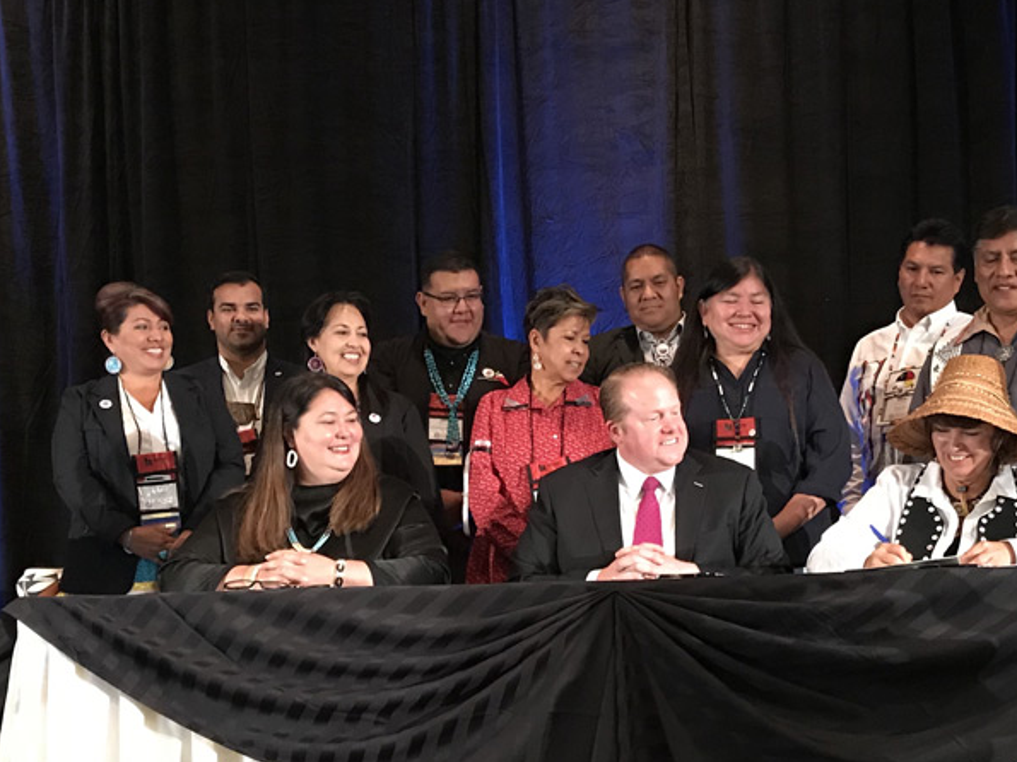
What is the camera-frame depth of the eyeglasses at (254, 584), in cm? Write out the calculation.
Edges: (221, 584), (294, 583)
Real size parallel to the image plane ≈ 15.6 cm
Size in the image = √((294 - 221)² + (584 - 583)²) = 73 px
Focal length ≈ 1410 px
Distance from the camera = focal length × real size / size in the image = 1410 × 15.6 / 73 = 301.3 cm
